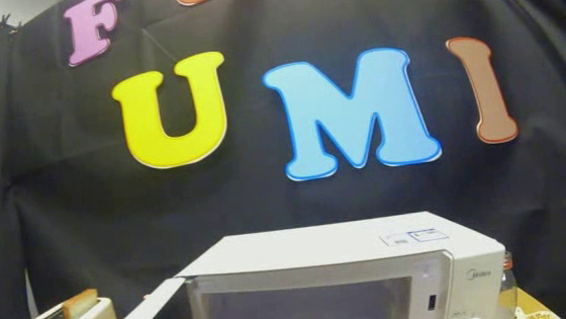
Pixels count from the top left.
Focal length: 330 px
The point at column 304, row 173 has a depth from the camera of 72.5 centimetres.
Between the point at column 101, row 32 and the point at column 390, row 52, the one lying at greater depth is the point at column 101, row 32.
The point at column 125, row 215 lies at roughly 75.2 centimetres from the camera.
